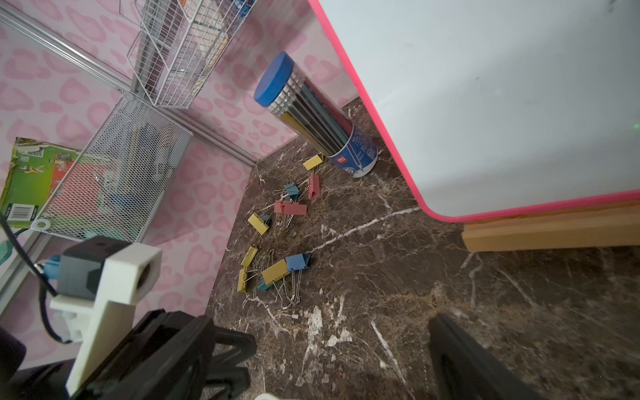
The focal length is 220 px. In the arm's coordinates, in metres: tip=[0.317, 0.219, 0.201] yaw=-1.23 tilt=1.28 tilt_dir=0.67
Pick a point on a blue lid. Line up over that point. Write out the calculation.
Blue lid: at (276, 75)
Spot straight below the gripper: (472, 363)
Gap right in the picture ≈ -0.046 m
Gap up in the picture ≈ 0.249 m
Picture right, in the arm's axes = (cos(yaw), sin(yaw)) = (cos(-1.23), sin(-1.23)) = (0.334, -0.942)
Picture up, in the arm's axes = (-sin(yaw), cos(yaw)) = (0.942, 0.334)
Move = gap right * picture right + gap up * picture up = -0.046 * (0.334, -0.942) + 0.249 * (0.942, 0.334) = (0.219, 0.126) m
New position = tip + move = (0.317, 0.219) + (0.219, 0.126) = (0.536, 0.345) m
Length of the move = sqrt(0.219^2 + 0.126^2) = 0.253 m
Lined up already (within 0.02 m)? 0.253 >= 0.02, so no
